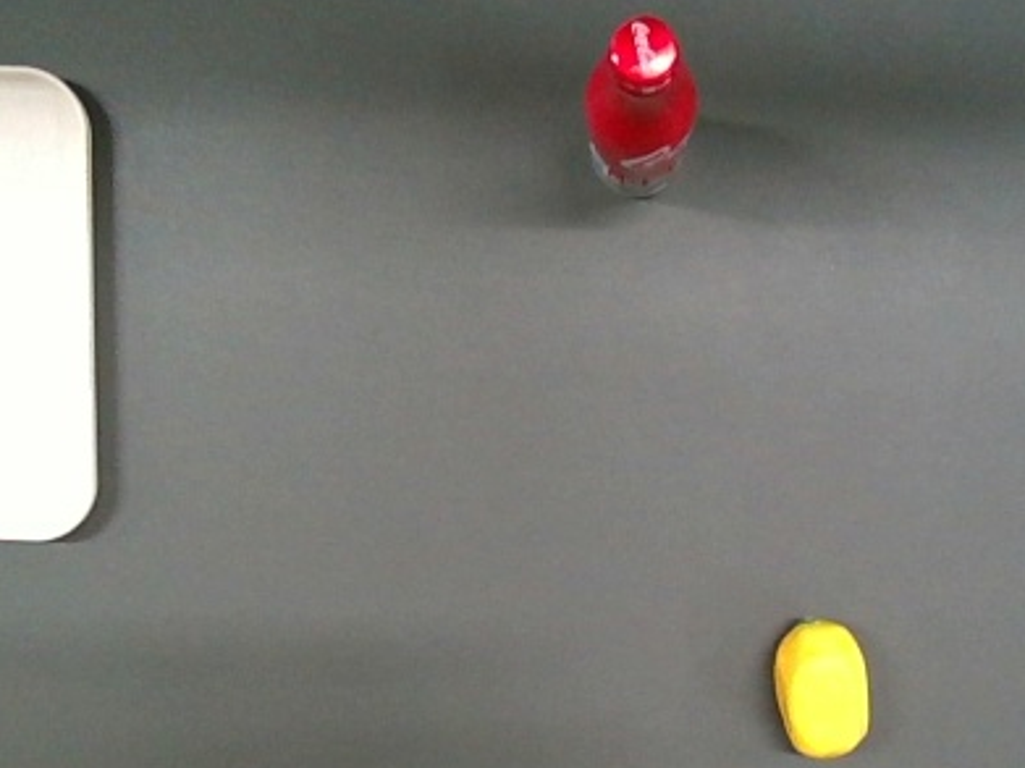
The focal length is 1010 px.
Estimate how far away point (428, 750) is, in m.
0.605
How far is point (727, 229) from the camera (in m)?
0.573
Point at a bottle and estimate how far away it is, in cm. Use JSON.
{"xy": [643, 98], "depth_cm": 40.0}
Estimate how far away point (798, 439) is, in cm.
58.6
